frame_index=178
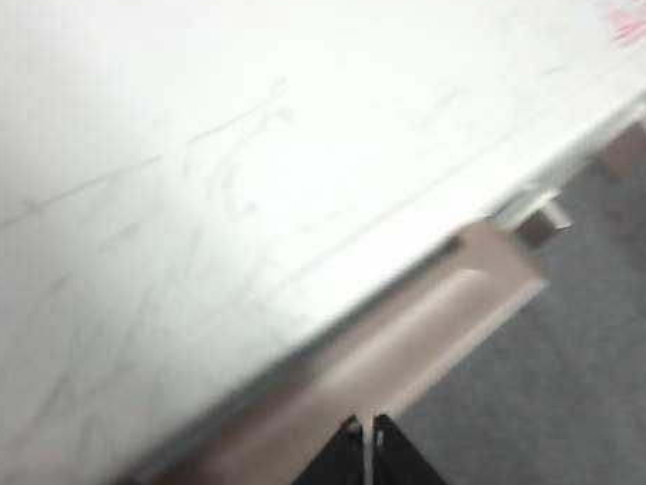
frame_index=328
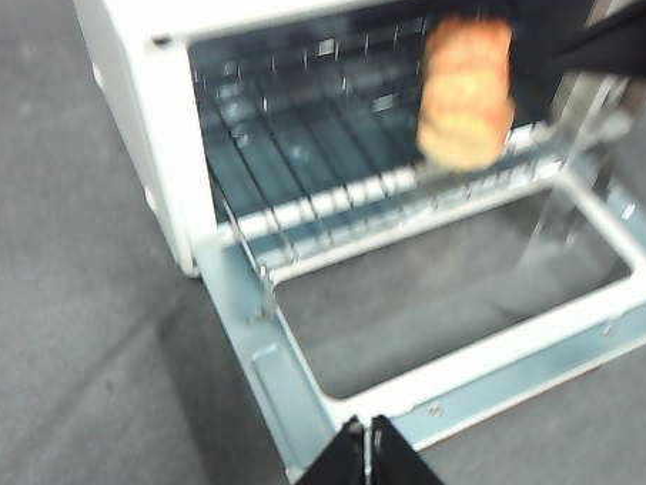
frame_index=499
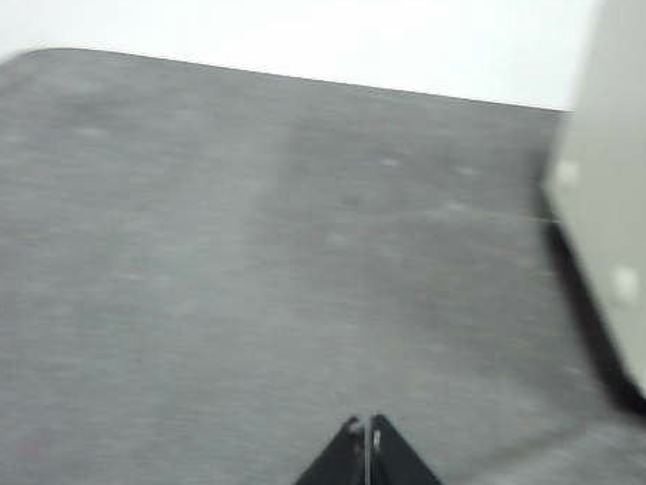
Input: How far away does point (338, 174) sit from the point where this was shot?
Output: 50.1 cm
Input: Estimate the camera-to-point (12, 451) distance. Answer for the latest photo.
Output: 25.8 cm
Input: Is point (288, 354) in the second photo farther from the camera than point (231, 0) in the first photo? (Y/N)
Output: Y
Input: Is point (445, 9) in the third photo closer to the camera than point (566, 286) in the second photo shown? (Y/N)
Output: N
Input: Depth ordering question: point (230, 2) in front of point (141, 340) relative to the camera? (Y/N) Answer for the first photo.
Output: N
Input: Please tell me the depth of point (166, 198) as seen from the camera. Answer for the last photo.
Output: 44.6 cm
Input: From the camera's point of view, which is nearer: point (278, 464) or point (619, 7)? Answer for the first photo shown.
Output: point (278, 464)
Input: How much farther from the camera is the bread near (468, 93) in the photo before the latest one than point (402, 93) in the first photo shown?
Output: 19.3 cm
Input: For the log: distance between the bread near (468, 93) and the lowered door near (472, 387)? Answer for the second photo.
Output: 17.1 cm
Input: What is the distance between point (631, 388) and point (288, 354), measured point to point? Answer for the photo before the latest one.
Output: 21.9 cm
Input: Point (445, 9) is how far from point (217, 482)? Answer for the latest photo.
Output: 54.2 cm
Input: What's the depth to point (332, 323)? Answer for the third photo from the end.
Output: 15.6 cm
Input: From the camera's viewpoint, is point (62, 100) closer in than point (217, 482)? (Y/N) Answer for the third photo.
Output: N
